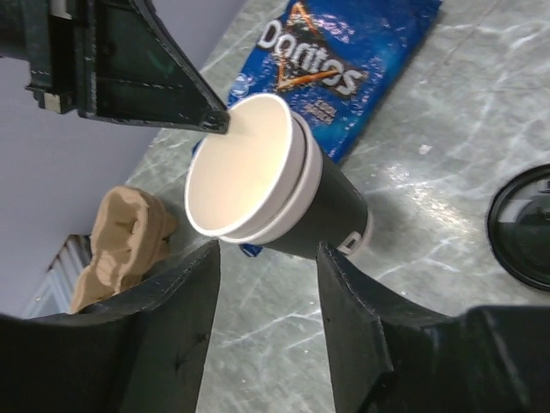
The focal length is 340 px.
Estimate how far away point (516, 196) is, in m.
0.261
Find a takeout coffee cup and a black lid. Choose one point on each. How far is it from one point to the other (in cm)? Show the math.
Takeout coffee cup: at (302, 189), depth ≈ 18.3 cm
Black lid: at (518, 219), depth ≈ 25.9 cm
Offset across the image ≈ 17.3 cm
Depth offset = 25.9 - 18.3 = 7.6 cm
Total distance = √(offset across the image² + depth offset²) = √(17.3² + 7.6²) = 18.9 cm
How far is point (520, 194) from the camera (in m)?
0.259
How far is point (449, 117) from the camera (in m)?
0.310
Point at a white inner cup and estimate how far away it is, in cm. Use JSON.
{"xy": [243, 175], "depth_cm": 23.5}
